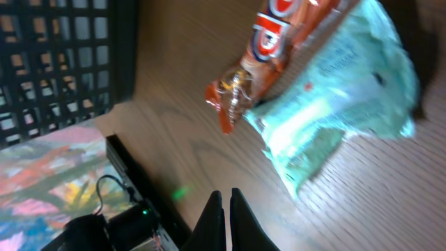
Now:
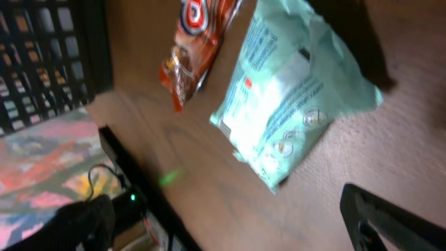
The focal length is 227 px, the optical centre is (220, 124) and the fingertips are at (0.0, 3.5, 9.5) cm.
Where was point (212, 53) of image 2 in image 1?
[275, 79]
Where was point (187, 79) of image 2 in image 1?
[244, 102]
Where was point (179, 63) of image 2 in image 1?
[240, 86]
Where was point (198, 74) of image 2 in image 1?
[256, 98]
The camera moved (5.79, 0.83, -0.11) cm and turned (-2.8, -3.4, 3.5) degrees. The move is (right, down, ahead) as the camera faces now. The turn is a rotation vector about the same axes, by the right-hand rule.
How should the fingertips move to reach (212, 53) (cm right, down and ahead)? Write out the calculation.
Same point in image 1: (275, 79)
Lens distortion: small
With the camera's turn undone = (275, 79) rotated by (2.8, 3.4, -3.5) degrees = (287, 63)
Shift in x = 287 - 212 = 75 px
Pixels from centre = 287 - 220 = 67 px
Depth = (focal length * move right - pixels from centre * move ahead) / shift = (227 * 5.79 - 67 * (-0.11)) / 75 = (1314.33 - (-7.37)) / 75 = 1321.7 / 75 = 17.6 cm
Right of the camera = (x - centre x) * depth / focal length = (212 - 220) * 17.6 / 227 = -0.6 cm
Down from the camera = (y - centre y) * depth / focal length = (53 - 124) * 17.6 / 227 = -5.5 cm
From the fingertips = (right, down, depth) - fingertips = (-0.6, -5.5, 17.6) - (0.0, 3.5, 9.5) = (-0.6, -9.0, 8.1) cm
Between the fingers? no
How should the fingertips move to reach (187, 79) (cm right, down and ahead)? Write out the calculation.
Same point in image 1: (244, 102)
Lens distortion: small
With the camera's turn undone = (244, 102) rotated by (2.8, 3.4, -3.5) degrees = (256, 89)
Shift in x = 256 - 187 = 69 px
Pixels from centre = 256 - 220 = 36 px
Depth = (focal length * move right - pixels from centre * move ahead) / shift = (227 * 5.79 - 36 * (-0.11)) / 69 = (1314.33 - (-3.96)) / 69 = 1318.29 / 69 = 19.1 cm
Right of the camera = (x - centre x) * depth / focal length = (187 - 220) * 19.1 / 227 = -2.8 cm
Down from the camera = (y - centre y) * depth / focal length = (79 - 124) * 19.1 / 227 = -3.8 cm
From the fingertips = (right, down, depth) - fingertips = (-2.8, -3.8, 19.1) - (0.0, 3.5, 9.5) = (-2.8, -7.3, 9.6) cm
Between the fingers? no
